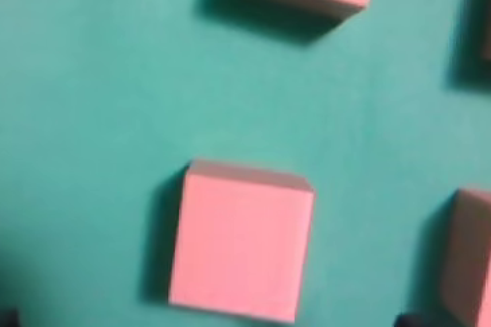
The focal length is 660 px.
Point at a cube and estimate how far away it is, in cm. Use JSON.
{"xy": [242, 236], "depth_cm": 15.2}
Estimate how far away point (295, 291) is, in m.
0.153
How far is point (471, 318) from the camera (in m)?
0.155
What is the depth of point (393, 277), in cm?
18.0
